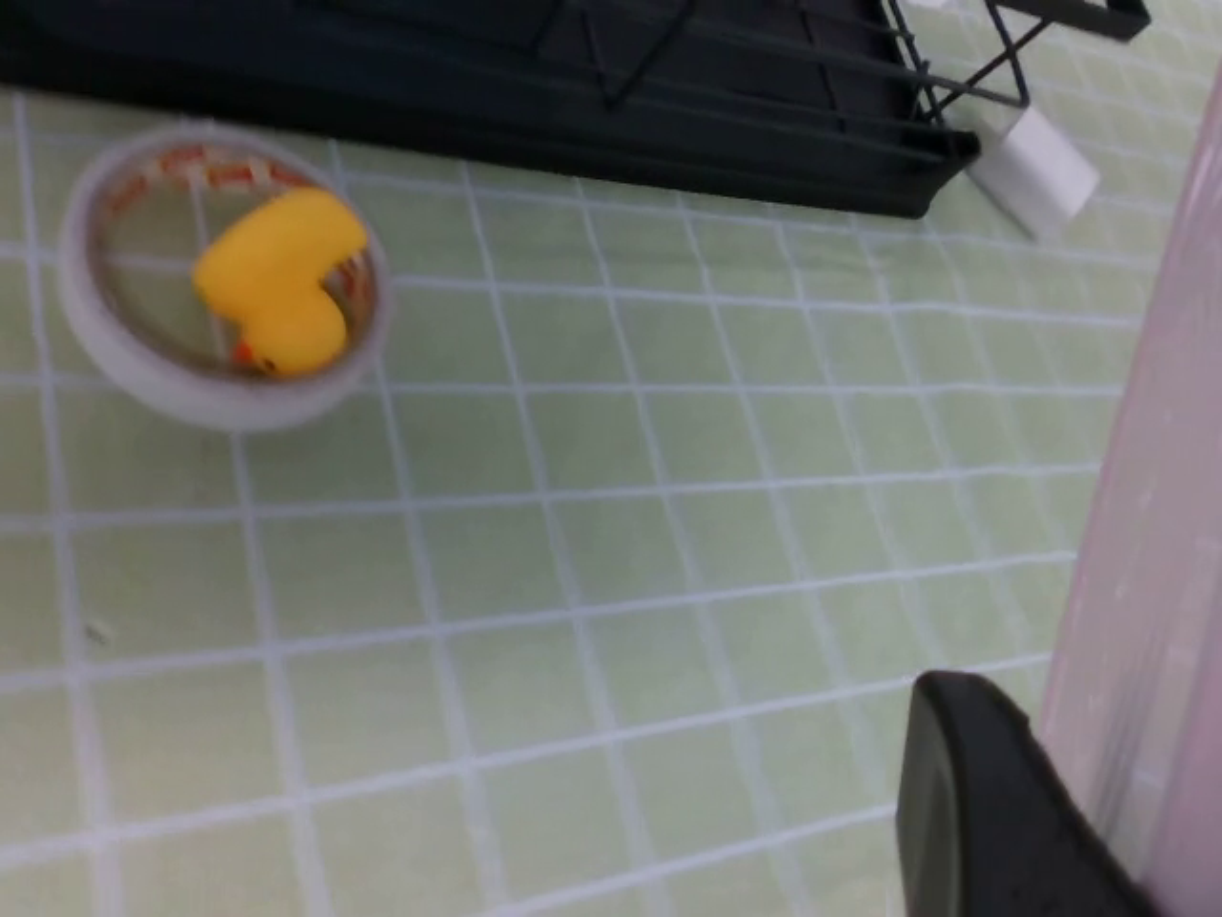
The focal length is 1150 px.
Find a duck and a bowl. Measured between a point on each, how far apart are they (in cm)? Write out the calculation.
Duck: pixel (277, 277), depth ≈ 32.9 cm
Bowl: pixel (115, 344), depth ≈ 31.6 cm
Offset in the image plane ≈ 4.5 cm
Depth offset = 32.9 − 31.6 = 1.3 cm
Straight-line distance = √(offset in the image plane² + depth offset²) = √(4.5² + 1.3²) = 4.7 cm
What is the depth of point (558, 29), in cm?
45.2
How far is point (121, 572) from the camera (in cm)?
30.6
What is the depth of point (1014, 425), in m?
0.51
